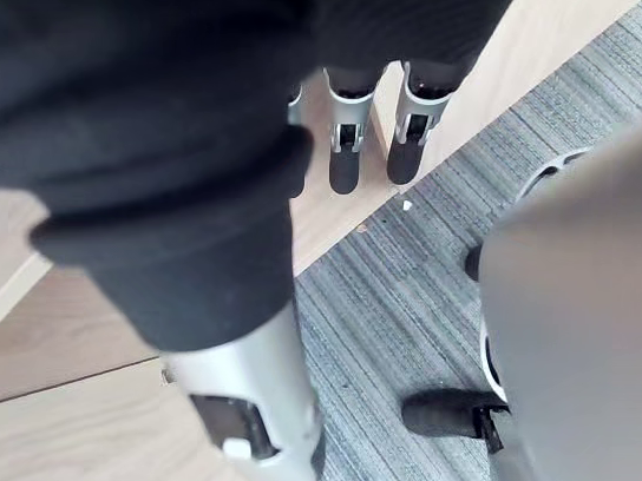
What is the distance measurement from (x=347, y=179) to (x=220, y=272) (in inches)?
6.66

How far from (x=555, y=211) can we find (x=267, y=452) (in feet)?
0.436

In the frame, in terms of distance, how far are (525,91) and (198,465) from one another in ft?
2.348

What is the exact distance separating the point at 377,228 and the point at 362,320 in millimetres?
160

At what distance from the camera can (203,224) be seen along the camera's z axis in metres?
0.043

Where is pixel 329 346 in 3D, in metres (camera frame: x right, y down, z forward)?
(0.014, 0.185, 0.620)

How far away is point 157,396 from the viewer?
448 millimetres

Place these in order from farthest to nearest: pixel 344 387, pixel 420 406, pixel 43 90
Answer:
pixel 344 387 > pixel 420 406 > pixel 43 90

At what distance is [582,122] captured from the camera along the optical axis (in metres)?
0.574

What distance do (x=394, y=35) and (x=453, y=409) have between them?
1.849 ft

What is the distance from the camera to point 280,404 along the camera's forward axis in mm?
60

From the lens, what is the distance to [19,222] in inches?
8.41

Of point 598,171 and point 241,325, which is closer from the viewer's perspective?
point 241,325

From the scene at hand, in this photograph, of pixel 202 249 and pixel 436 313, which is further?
pixel 436 313

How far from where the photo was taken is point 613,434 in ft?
0.360

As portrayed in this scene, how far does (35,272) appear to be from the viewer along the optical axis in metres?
0.223

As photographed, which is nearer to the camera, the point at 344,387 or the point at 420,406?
the point at 420,406

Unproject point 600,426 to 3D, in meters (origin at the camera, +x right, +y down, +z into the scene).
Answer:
(0.087, 0.058, 0.113)

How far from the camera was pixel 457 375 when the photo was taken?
565 millimetres

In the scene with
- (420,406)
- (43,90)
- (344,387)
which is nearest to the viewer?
(43,90)

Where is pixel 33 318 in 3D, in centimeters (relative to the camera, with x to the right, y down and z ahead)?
(-30.7, 8.3, 36.0)

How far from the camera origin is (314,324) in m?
0.631

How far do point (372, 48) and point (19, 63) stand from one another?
5.2 cm
